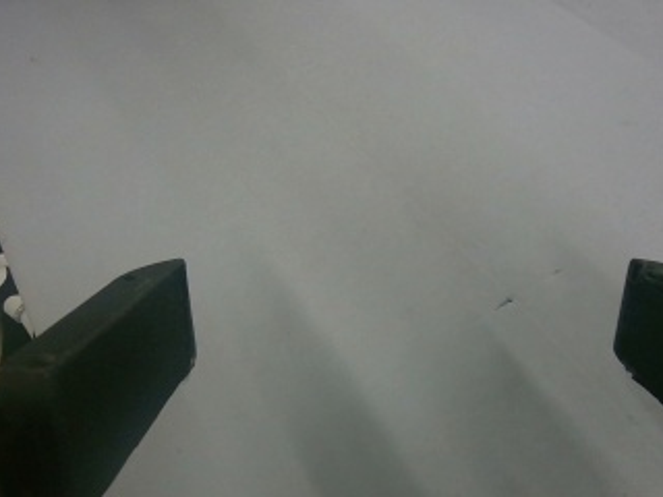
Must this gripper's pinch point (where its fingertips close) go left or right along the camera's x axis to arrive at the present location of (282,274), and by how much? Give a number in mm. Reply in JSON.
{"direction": "left", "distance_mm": 32}

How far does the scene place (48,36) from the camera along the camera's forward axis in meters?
0.212

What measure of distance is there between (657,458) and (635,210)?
71 mm

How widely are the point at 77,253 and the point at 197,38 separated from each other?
0.105 metres

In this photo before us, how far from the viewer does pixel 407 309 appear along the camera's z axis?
0.425 ft

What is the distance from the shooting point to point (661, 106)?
0.149 metres

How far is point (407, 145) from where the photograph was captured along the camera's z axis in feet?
0.513

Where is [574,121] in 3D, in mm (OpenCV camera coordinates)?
(85, -45, 151)

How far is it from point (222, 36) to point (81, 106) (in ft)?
0.211

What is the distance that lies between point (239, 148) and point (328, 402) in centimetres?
9.6

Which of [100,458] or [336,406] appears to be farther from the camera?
[336,406]

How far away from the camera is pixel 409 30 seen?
18.3 centimetres

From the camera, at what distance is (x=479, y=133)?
154 mm

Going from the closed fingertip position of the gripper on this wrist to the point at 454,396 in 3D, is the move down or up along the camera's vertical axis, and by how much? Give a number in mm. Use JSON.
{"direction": "down", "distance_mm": 33}

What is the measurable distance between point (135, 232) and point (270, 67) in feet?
0.276

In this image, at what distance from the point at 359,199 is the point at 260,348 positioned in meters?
0.057

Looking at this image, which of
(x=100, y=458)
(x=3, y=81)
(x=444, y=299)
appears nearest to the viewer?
(x=100, y=458)

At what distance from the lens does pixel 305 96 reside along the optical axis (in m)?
0.174

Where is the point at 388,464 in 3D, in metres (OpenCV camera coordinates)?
(0.014, 0.054, 0.112)

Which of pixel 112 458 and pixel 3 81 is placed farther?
pixel 3 81

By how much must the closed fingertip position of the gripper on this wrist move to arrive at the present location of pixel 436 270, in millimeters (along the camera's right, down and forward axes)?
(15, 0, 22)

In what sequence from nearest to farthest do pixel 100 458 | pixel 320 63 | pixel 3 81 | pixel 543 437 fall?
pixel 100 458 → pixel 543 437 → pixel 320 63 → pixel 3 81

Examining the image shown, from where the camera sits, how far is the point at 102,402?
68mm

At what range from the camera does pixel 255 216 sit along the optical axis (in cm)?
15.2

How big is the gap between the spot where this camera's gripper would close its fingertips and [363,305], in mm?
24

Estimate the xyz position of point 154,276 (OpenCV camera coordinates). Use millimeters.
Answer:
(-33, 5, 87)

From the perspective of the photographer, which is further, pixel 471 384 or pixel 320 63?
pixel 320 63
